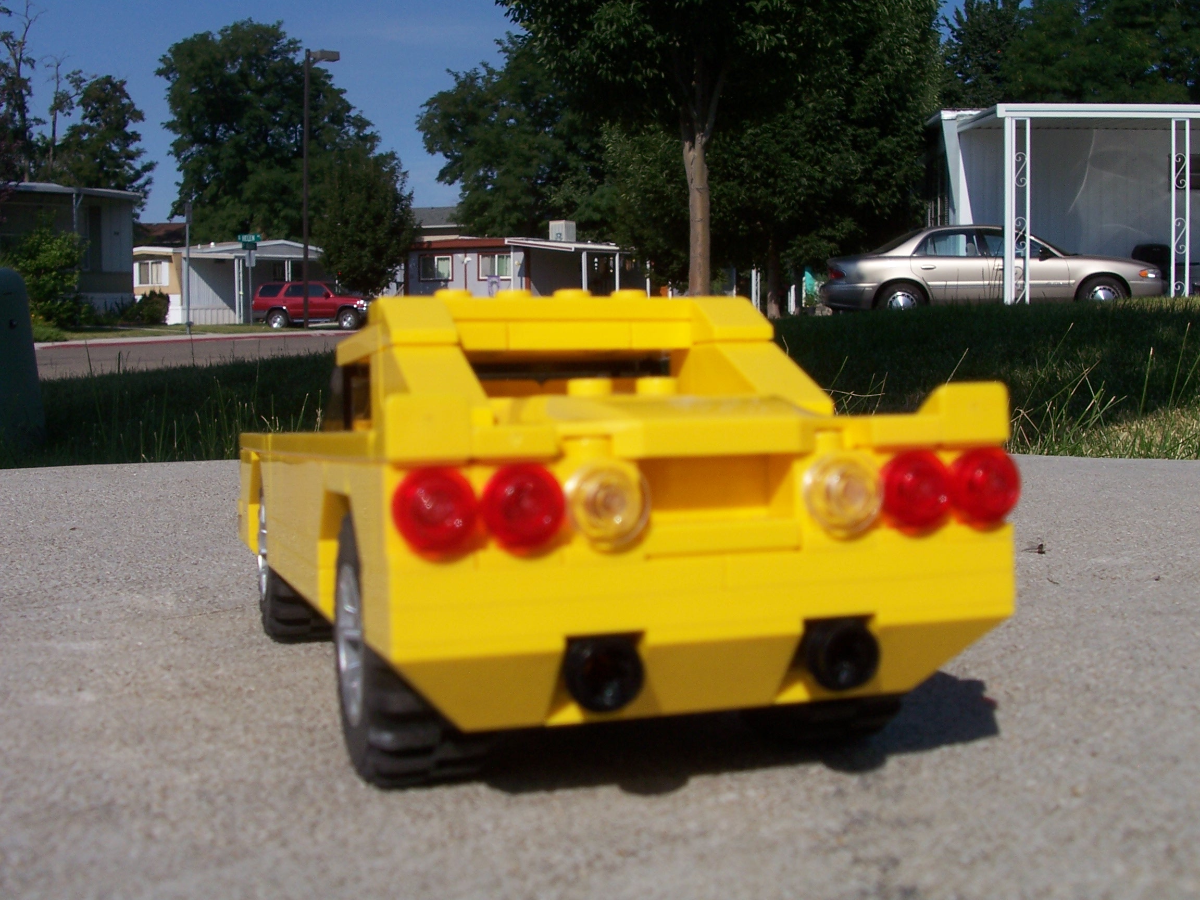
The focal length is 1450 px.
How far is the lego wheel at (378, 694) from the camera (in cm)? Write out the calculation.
Edges: (341, 526), (487, 753)
Actual size ≈ 2.9 cm
Size in pixels = sqrt((487 - 341)^2 + (753 - 526)^2) = 270 px
Distance from the camera = focal length * actual size / size in pixels = 1450 * 2.9 / 270 = 15.6 cm
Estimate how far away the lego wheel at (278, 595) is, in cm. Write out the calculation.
Edges: (259, 504), (331, 636)
Actual size ≈ 2.6 cm
Size in pixels = sqrt((331 - 259)^2 + (636 - 504)^2) = 150 px
Distance from the camera = focal length * actual size / size in pixels = 1450 * 2.6 / 150 = 25.1 cm
